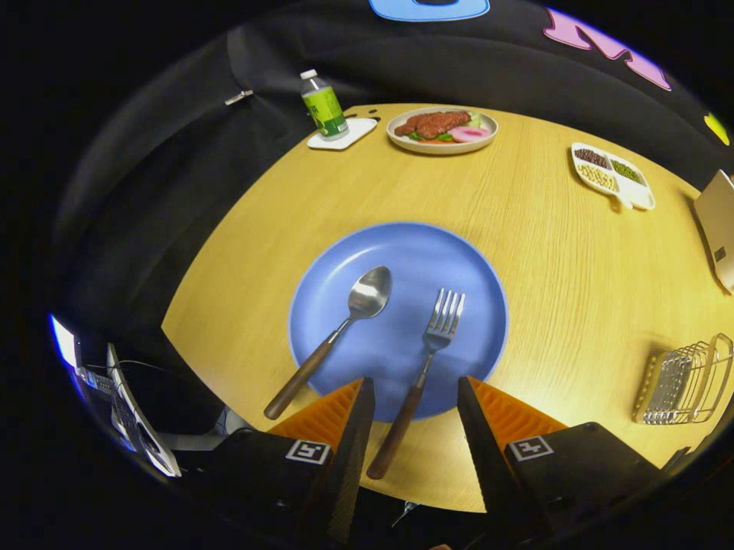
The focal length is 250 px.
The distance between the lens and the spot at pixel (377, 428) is 8 in.
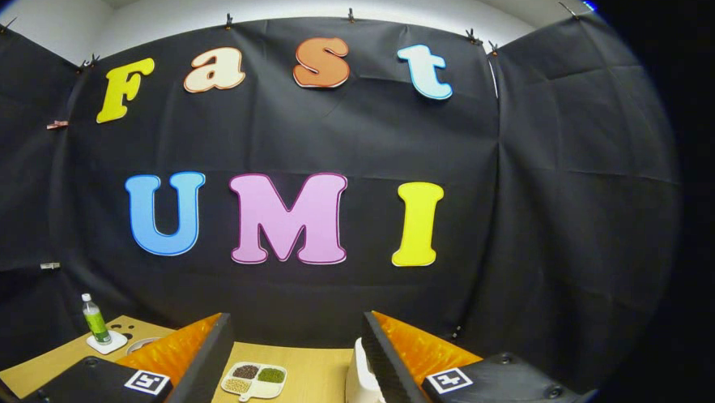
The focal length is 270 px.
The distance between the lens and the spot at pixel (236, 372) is 20 in.
